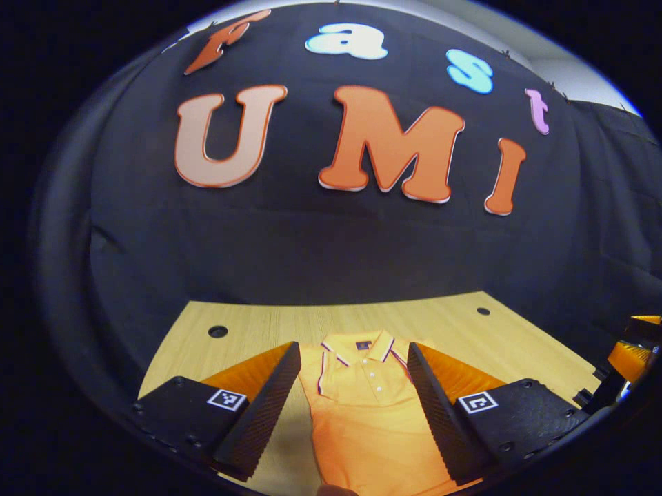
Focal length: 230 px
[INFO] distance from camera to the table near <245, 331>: 46.2 centimetres.
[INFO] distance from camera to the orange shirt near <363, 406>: 26.6 centimetres.
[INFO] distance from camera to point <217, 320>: 49.1 centimetres.
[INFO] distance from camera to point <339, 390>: 30.2 centimetres.
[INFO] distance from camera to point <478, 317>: 52.9 centimetres.
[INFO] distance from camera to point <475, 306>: 60.3 centimetres.
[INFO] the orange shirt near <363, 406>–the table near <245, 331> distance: 32.5 centimetres.
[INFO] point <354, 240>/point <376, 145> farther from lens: Point <354, 240>.
